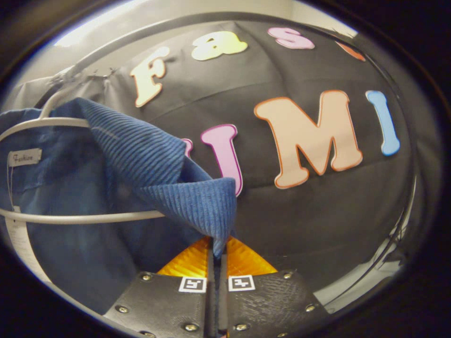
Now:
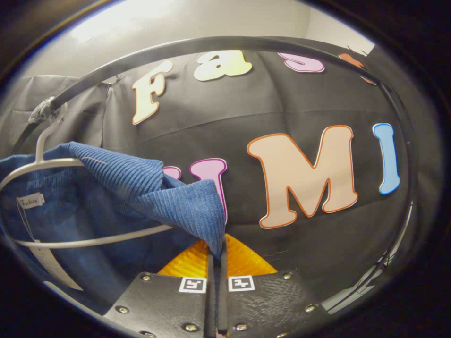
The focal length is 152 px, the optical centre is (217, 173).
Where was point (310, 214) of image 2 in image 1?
[320, 171]
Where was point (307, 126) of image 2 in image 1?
[306, 92]
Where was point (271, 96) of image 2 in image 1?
[269, 68]
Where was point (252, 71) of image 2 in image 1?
[248, 49]
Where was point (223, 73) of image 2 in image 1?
[221, 52]
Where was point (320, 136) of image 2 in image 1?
[319, 99]
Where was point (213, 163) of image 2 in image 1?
[224, 129]
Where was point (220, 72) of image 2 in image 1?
[218, 52]
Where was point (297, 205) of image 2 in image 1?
[307, 163]
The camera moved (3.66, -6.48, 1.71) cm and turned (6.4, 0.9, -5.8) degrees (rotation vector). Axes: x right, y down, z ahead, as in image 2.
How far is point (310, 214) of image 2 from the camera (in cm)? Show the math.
Same point in image 1: (320, 171)
Lens distortion: too large to triangulate
Depth by eye ~ 36.8 cm
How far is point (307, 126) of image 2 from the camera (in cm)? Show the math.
Same point in image 1: (306, 92)
Lens distortion: too large to triangulate
Depth by eye ~ 37.2 cm
